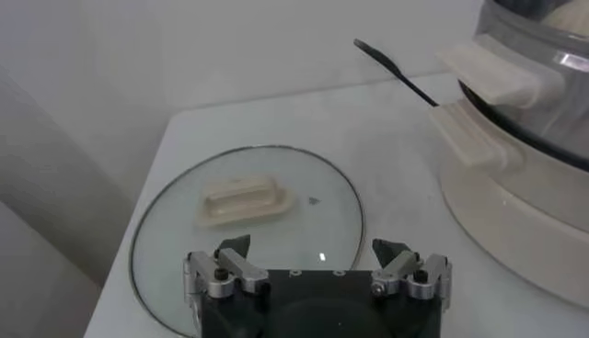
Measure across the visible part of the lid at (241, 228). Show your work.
True span ≈ 27.8 cm
Edges: (131, 276), (349, 183)
Span in the image = √((349 − 131)² + (276 − 183)²) = 237 px
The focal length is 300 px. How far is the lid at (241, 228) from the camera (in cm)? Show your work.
Depth = focal length × true span / span in the image = 300 × 27.8 / 237 = 35.2 cm
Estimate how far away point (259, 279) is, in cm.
14.8
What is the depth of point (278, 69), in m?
0.552
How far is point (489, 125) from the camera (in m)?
0.245
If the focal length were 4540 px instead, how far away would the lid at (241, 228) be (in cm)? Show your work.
Depth = focal length × true span / span in the image = 4540 × 27.8 / 237 = 532.5 cm
